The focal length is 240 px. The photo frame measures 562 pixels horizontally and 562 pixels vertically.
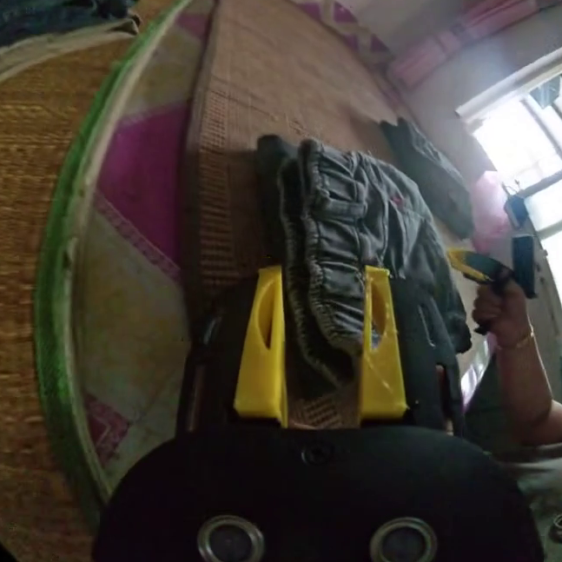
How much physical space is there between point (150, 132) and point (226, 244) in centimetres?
14.0

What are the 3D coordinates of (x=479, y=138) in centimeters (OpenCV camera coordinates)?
(130.1, -96.6, 112.3)

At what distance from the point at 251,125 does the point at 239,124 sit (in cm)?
1.9

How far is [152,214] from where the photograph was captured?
7.23 inches

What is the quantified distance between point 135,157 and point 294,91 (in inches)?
13.08

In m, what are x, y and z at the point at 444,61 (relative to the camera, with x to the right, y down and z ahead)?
(1.051, -1.527, 1.007)

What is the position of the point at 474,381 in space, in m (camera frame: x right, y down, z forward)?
(0.438, 0.249, 0.433)

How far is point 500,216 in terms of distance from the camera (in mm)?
801

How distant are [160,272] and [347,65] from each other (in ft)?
3.786

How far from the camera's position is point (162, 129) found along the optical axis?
0.679 feet

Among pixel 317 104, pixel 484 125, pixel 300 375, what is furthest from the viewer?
pixel 484 125

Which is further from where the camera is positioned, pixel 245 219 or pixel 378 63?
pixel 378 63

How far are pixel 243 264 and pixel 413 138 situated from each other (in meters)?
0.635

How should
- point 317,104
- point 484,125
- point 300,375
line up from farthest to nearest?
point 484,125, point 317,104, point 300,375

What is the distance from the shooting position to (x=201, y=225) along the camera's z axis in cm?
19.5

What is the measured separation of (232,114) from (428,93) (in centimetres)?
180.6

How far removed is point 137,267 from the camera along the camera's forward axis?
167 mm

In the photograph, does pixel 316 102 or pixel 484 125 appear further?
pixel 484 125

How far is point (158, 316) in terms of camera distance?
16.6cm

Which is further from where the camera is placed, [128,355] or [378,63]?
[378,63]

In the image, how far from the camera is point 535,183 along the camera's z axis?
875 mm

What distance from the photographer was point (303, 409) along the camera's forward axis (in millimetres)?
191

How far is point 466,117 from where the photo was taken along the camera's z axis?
106.2 centimetres
